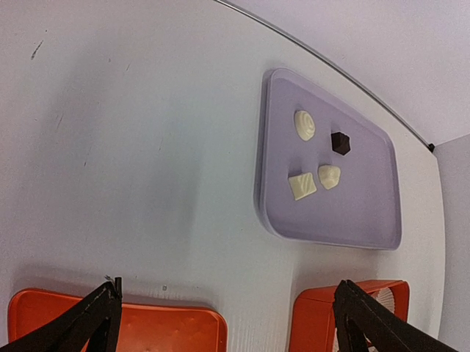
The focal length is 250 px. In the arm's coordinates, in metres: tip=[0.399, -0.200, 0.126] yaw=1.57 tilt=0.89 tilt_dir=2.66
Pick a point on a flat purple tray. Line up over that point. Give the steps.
Flat purple tray: pixel (352, 198)
Going straight down, the gripper lands at: (157, 273)
Error right in the picture ≈ 0.261 m
Error up in the picture ≈ 0.087 m
Picture right, in the arm's axes = (cos(yaw), sin(yaw)) = (cos(1.57), sin(1.57)) = (0.001, 1.000)
Picture up, in the arm's axes = (-sin(yaw), cos(yaw)) = (-1.000, 0.001)
Move = error right × picture right + error up × picture up = 0.261 × (0.001, 1.000) + 0.087 × (-1.000, 0.001) = (-0.087, 0.261) m
Target = tip + move = (0.399, -0.200) + (-0.087, 0.261) = (0.312, 0.061) m
Distance to move = √((-0.087)² + 0.261²) = 0.275 m
Already lined up (within 0.02 m)? 0.275 ≥ 0.02, so no
